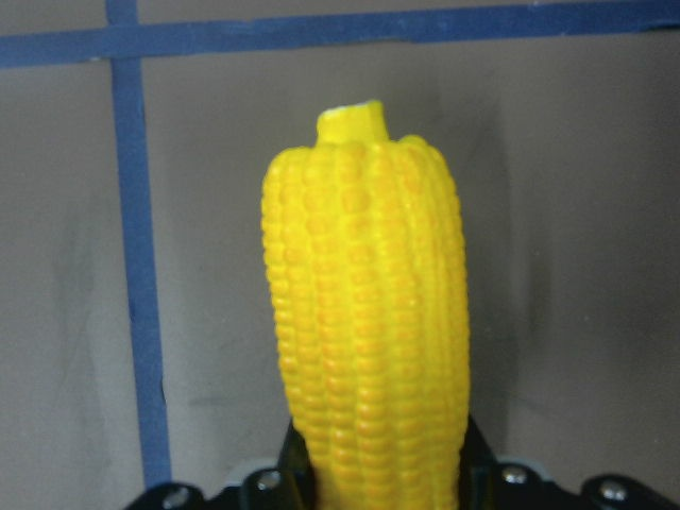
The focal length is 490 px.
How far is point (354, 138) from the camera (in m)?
0.118
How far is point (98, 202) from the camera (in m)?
0.163
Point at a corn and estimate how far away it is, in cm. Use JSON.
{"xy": [364, 255], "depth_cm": 10.9}
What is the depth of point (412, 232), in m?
0.111
